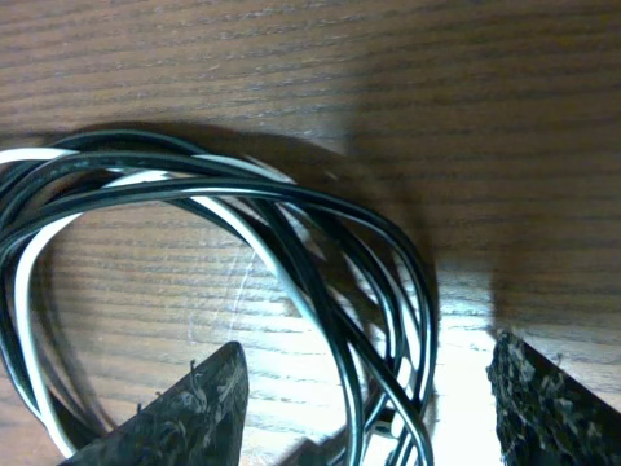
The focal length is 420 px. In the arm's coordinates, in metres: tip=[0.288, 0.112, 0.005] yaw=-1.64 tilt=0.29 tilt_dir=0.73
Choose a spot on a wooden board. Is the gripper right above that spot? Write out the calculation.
Wooden board: pixel (546, 127)
Spot straight below the gripper: (367, 363)
Gap right in the image: about 0.037 m
Gap up in the image: about 0.057 m
Image right, in the arm's axes = (cos(yaw), sin(yaw)) = (cos(-1.64), sin(-1.64)) = (-0.069, -0.998)
Image up, in the arm's axes = (-sin(yaw), cos(yaw)) = (0.998, -0.069)
Move = gap right * image right + gap up * image up = 0.037 * (-0.069, -0.998) + 0.057 * (0.998, -0.069) = (0.054, -0.041) m
New position = tip + move = (0.288, 0.112) + (0.054, -0.041) = (0.342, 0.071) m
Length of the move = sqrt(0.054^2 + (-0.041)^2) = 0.068 m
Lined up (within 0.02 m)? 0.068 >= 0.02, so no
